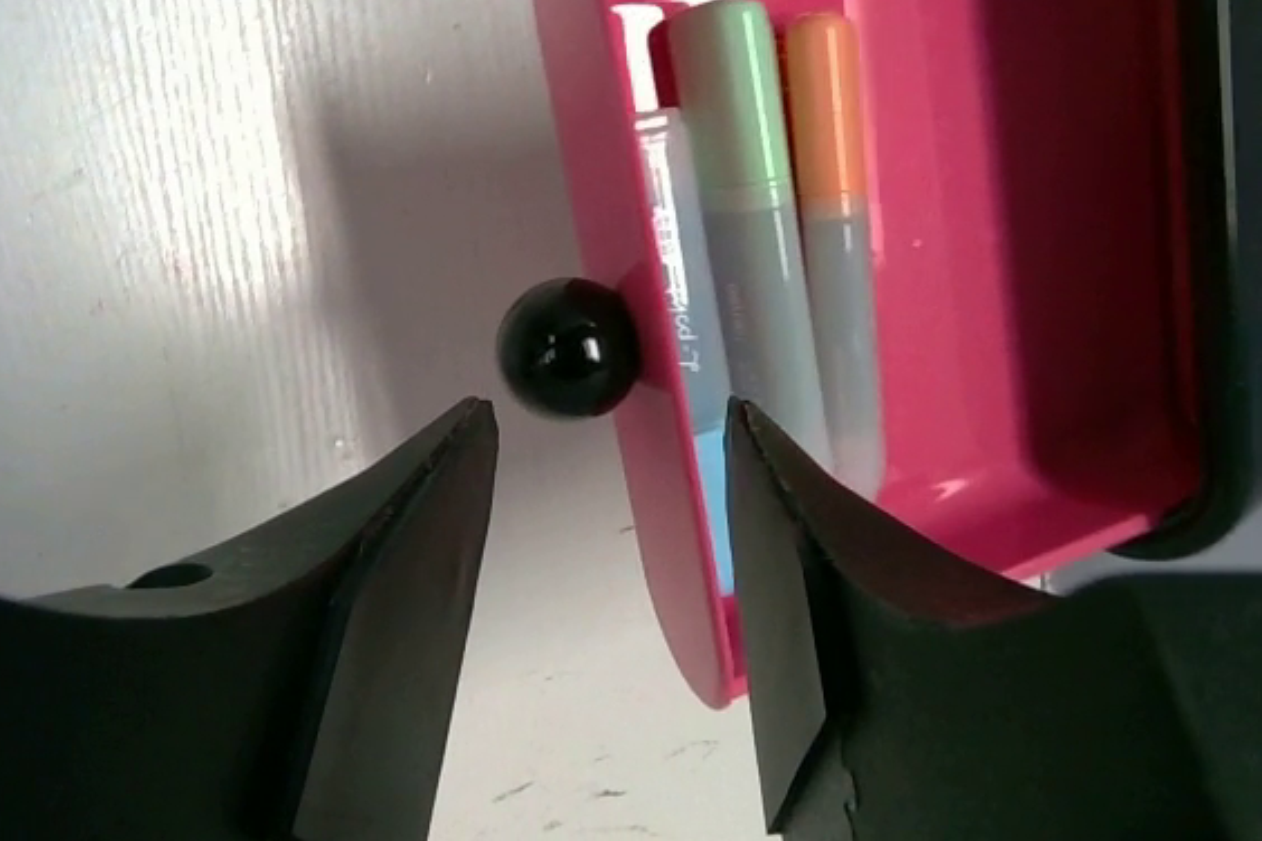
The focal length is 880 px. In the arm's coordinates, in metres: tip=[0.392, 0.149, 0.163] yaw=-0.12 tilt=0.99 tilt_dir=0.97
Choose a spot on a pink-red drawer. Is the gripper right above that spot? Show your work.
Pink-red drawer: pixel (1025, 177)
Where the gripper would land: (538, 402)
Gap right in the image ~ 0.135 m
Gap up in the image ~ 0.052 m
Image right, in the arm's axes = (cos(yaw), sin(yaw)) = (cos(-0.12), sin(-0.12)) = (0.993, -0.120)
Image up, in the arm's axes = (-sin(yaw), cos(yaw)) = (0.120, 0.993)
Move = gap right * image right + gap up * image up = 0.135 * (0.993, -0.120) + 0.052 * (0.120, 0.993) = (0.140, 0.035) m
New position = tip + move = (0.392, 0.149) + (0.140, 0.035) = (0.532, 0.184) m
Length of the move = sqrt(0.140**2 + 0.035**2) = 0.144 m
Lined up (within 0.02 m)? 0.144 >= 0.02, so no
